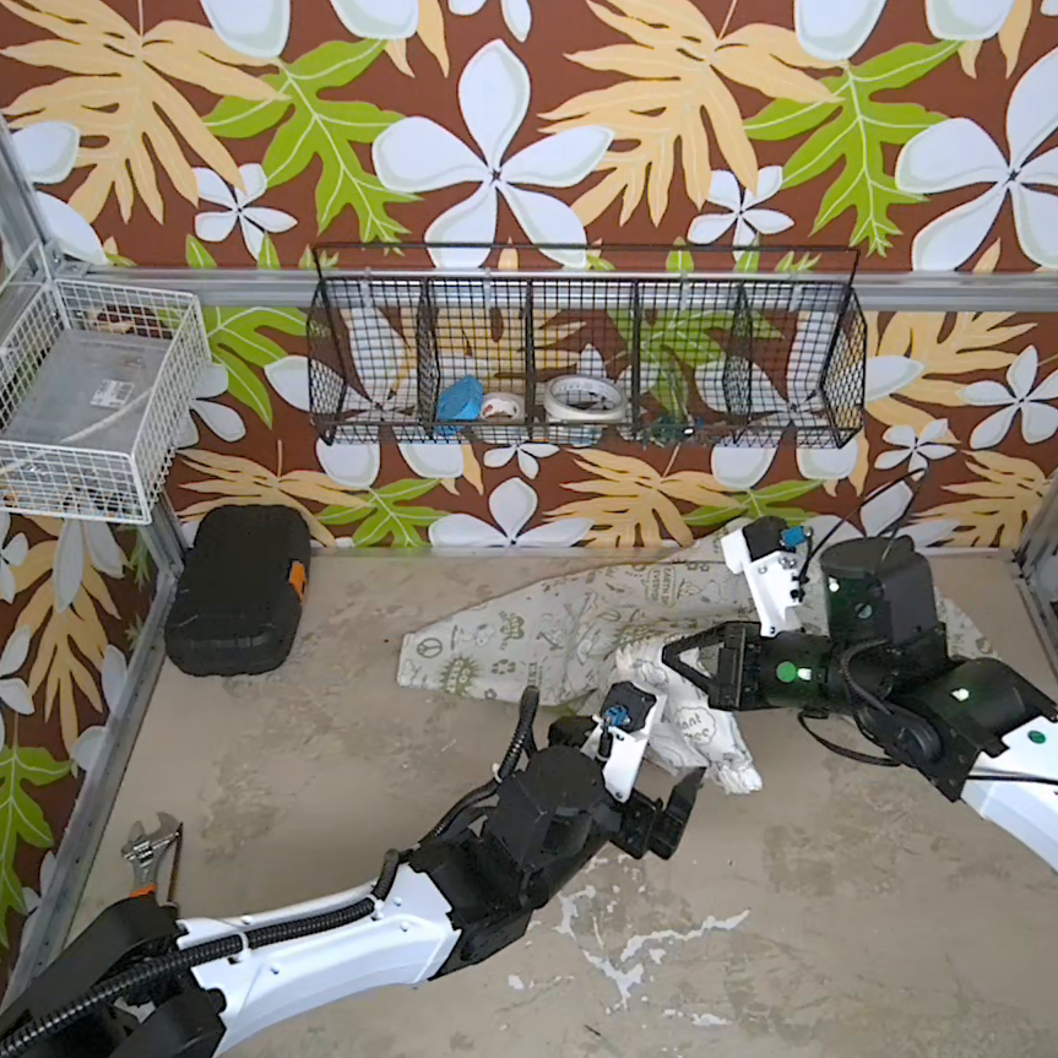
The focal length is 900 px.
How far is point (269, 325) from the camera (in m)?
1.01
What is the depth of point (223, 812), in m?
0.99
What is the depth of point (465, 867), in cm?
63.5
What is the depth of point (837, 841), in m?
0.97
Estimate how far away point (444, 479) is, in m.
1.19
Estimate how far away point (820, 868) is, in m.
0.95
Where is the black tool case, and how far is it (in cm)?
(243, 579), 112.4 cm
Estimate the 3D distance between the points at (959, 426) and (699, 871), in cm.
64.1
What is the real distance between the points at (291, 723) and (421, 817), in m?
0.20
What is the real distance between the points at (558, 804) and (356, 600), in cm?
66.3
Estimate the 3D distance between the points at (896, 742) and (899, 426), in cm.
67.3
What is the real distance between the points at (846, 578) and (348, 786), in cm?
63.7
